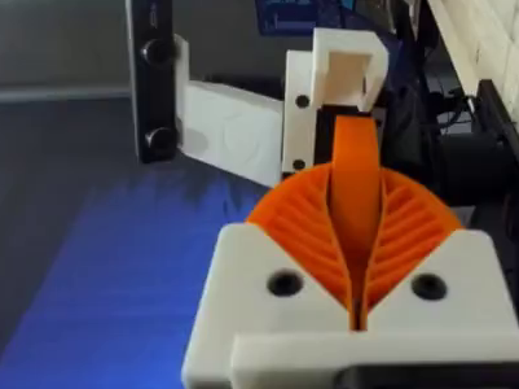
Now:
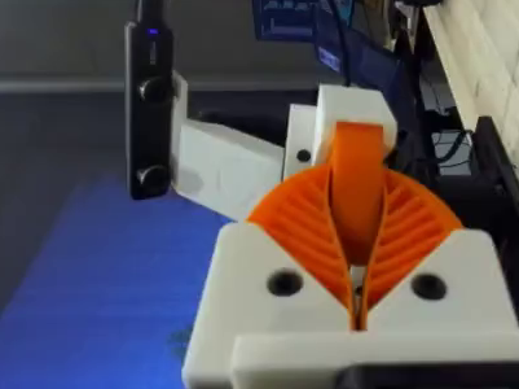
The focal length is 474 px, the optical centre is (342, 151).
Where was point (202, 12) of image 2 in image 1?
[206, 13]
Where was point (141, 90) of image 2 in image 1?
[144, 52]
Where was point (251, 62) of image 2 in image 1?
[256, 62]
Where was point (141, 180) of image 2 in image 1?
[149, 143]
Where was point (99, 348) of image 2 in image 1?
[115, 347]
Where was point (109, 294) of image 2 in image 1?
[124, 295]
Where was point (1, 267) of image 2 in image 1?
[18, 271]
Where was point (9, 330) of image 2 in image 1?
[27, 331]
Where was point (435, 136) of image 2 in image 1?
[440, 117]
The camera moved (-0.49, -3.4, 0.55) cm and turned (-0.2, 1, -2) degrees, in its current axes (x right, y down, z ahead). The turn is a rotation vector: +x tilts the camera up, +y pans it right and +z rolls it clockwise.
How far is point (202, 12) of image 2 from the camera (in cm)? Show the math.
Same point in image 1: (206, 13)
Lens distortion: small
Corrected for the turn = (206, 13) rotated by (0.2, -1, 2) degrees = (202, 6)
Shift in y = 6 - 12 = -6 px, too small to triangulate
Depth by eye ≈ 273.1 cm
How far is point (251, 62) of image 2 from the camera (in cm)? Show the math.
Same point in image 1: (256, 62)
Lens distortion: small
Corrected for the turn = (256, 62) rotated by (0.2, -1, 2) degrees = (251, 57)
Shift in y = 57 - 62 = -5 px, too small to triangulate
Depth by eye ≈ 290.4 cm
